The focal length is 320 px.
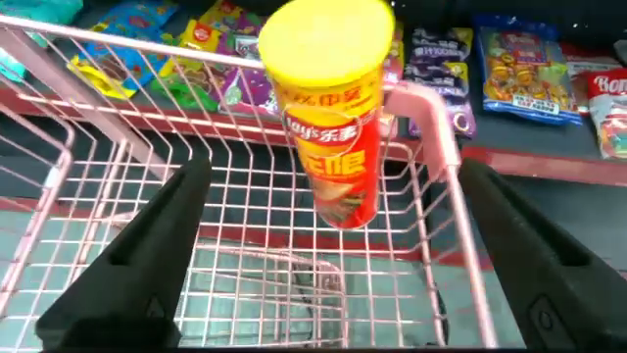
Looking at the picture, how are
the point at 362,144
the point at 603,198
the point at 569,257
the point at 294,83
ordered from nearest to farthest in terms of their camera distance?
1. the point at 569,257
2. the point at 294,83
3. the point at 362,144
4. the point at 603,198

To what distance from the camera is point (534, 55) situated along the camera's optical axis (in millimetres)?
565

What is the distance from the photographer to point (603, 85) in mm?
533

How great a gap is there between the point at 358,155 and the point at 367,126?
0.088 feet

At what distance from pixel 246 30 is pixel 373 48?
0.510 meters

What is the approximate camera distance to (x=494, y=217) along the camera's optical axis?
10.4cm

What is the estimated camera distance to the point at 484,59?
552mm

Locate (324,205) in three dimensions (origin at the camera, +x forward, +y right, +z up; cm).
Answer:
(28.3, 0.9, -2.0)

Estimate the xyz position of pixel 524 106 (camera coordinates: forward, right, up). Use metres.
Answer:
(0.510, 0.340, 0.125)

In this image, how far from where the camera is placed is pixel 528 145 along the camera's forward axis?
509 mm

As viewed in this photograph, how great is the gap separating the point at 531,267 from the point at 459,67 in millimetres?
563

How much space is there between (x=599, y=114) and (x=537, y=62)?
13.1cm

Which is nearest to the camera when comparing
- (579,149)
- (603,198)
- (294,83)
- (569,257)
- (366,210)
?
(569,257)

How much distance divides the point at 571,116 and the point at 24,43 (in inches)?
28.05

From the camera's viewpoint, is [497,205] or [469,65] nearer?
[497,205]

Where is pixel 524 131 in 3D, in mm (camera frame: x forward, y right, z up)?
(519, 346, 85)

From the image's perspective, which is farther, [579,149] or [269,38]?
[579,149]

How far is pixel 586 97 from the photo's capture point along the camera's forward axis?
549 millimetres

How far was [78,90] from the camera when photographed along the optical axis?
13.39 inches

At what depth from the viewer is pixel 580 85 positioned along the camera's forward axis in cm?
56.3

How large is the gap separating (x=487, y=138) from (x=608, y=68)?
1.050 ft

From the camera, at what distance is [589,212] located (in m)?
0.927
